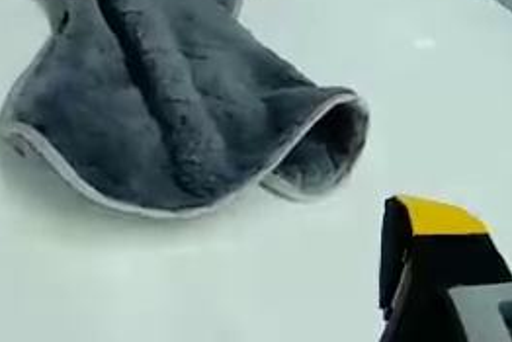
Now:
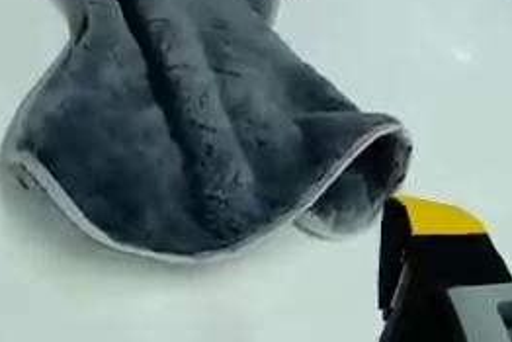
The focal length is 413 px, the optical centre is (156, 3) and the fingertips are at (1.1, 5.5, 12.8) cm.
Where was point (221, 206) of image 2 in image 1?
[196, 168]
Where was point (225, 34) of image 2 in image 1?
[194, 24]
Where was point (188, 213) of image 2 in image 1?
[169, 178]
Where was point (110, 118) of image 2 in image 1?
[93, 96]
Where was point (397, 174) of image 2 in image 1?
[357, 141]
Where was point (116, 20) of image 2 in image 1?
[94, 13]
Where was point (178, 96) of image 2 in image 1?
[154, 76]
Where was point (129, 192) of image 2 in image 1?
[115, 161]
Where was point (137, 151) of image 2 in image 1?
[120, 124]
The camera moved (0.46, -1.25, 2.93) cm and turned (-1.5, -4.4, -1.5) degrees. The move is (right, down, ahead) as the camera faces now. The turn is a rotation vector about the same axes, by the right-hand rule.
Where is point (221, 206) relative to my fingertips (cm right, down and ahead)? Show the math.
Match in image 1: (196, 168)
Lens distortion: too large to triangulate
Depth by eye ≈ 17.2 cm
Right of the camera ≈ 3.0 cm
Down from the camera ≈ 9.3 cm
From the fingertips = (right, down, depth) - fingertips = (3.0, 9.3, 17.2) - (1.1, 5.5, 12.8) = (1.9, 3.8, 4.4) cm
Would closing now pinch that exact spot? no
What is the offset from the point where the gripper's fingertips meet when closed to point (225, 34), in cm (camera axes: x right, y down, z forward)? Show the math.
Match in image 1: (194, 24)
Lens distortion: small
With the camera's turn undone = (194, 24) rotated by (1.5, 4.4, 1.5) degrees = (226, 15)
Disparity in y = 15 - 34 = -19 px
Pixels from centre = 15 - 3 = 12 px
Depth = (focal length · move down - pixels from centre · move ahead) / disparity = (413 · (-1.25) - 12 · 2.93) / (-19) = (-516.25 - 35.16) / (-19) = -551.41 / (-19) = 29.0 cm
Right of the camera = (x - centre x) · depth / focal length = (225 - 156) · 29.0 / 413 = 4.8 cm
Down from the camera = (y - centre y) · depth / focal length = (34 - 3) · 29.0 / 413 = 2.2 cm
From the fingertips = (right, down, depth) - fingertips = (4.8, 2.2, 29.0) - (1.1, 5.5, 12.8) = (3.7, -3.3, 16.2) cm
Would closing now pinch that exact spot? no
